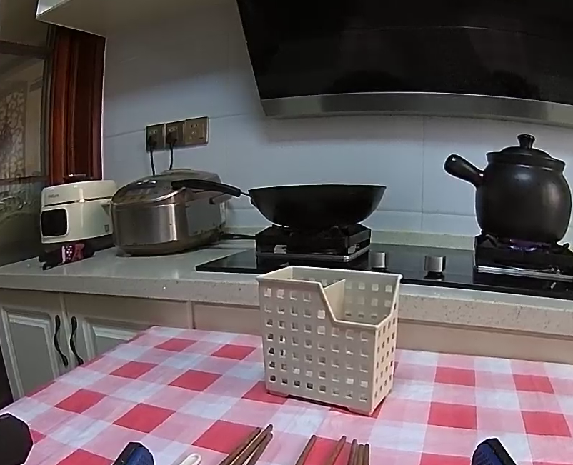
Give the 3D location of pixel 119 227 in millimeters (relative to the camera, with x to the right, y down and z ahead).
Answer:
(-439, -28, 1114)

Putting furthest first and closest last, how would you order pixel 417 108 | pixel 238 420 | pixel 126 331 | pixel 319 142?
pixel 319 142, pixel 417 108, pixel 126 331, pixel 238 420

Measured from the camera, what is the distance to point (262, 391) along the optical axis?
52.4 centimetres

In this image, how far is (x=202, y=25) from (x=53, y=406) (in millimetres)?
1318

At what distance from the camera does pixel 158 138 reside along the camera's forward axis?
1.50 meters

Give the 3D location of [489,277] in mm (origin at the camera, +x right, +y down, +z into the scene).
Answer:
(368, 70, 741)

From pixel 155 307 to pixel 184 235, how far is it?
1.051 feet

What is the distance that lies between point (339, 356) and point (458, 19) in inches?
34.04

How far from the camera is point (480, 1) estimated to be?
0.86m

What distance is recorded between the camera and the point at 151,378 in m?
0.58

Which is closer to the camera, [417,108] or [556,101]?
[556,101]

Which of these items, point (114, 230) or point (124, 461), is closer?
point (124, 461)

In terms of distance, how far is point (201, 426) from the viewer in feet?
1.44

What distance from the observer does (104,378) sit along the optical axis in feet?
1.87

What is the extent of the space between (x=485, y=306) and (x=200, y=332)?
488 mm

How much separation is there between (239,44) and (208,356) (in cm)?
107.7

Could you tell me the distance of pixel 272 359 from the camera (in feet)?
1.67

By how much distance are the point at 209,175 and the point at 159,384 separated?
2.596ft

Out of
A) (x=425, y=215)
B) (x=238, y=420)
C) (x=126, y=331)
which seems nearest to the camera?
(x=238, y=420)

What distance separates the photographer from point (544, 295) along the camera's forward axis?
0.63 metres

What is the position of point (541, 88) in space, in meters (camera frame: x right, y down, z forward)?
(0.607, -0.390, 0.920)

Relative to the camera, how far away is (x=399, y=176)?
121.2cm

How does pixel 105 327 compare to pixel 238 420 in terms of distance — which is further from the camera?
pixel 105 327
